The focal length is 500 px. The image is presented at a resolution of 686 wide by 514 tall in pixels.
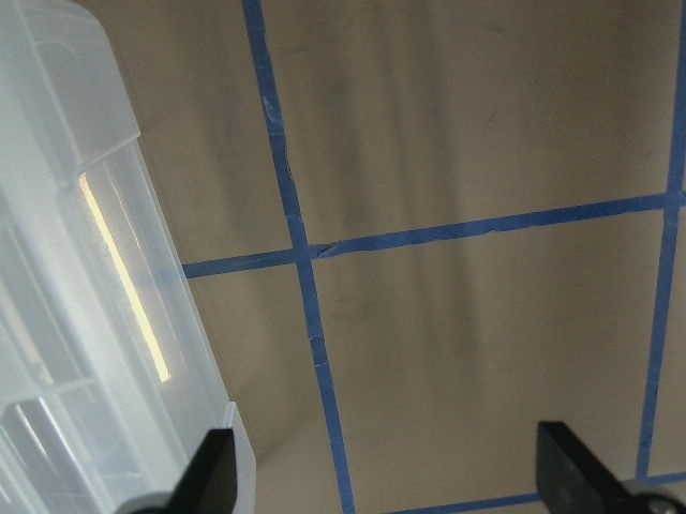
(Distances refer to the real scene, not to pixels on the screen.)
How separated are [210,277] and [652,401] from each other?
0.335 meters

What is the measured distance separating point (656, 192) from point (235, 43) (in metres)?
0.268

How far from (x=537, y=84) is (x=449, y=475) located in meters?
0.295

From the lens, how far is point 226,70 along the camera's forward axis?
276 millimetres

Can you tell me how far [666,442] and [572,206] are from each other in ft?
0.729

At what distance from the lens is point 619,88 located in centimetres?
28.6

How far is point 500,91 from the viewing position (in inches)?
11.21

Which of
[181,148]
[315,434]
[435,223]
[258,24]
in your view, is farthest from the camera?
[315,434]

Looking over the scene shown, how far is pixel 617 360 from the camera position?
35.7cm

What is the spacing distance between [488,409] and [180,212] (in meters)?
0.259

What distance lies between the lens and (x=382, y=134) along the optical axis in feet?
0.957

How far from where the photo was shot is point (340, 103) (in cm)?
28.5

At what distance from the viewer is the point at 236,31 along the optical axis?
26.9 cm

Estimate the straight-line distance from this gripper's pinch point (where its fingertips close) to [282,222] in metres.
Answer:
0.177

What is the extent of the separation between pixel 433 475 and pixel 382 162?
25.4 centimetres

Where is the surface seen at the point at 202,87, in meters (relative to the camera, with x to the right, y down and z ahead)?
(-0.080, -0.095, 0.279)

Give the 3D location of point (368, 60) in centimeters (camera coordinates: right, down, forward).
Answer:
(1.3, -10.9, 27.6)

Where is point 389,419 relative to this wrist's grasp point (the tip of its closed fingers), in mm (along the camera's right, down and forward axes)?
(21, 63, 211)

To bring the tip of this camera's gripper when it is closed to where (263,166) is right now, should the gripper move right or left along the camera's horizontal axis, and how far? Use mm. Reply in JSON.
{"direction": "left", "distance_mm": 61}

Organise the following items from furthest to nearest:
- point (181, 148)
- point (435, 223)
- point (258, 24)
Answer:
point (435, 223), point (181, 148), point (258, 24)

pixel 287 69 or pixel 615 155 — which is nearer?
pixel 287 69

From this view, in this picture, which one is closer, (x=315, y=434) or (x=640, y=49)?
(x=640, y=49)

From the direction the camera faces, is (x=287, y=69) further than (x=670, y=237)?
No

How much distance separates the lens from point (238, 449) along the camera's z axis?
13.86 inches

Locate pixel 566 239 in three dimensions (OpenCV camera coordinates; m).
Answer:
(0.142, -0.011, 0.321)

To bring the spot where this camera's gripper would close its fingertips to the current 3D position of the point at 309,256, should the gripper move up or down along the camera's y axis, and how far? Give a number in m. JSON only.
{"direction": "up", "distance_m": 0.058}

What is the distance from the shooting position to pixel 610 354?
355mm
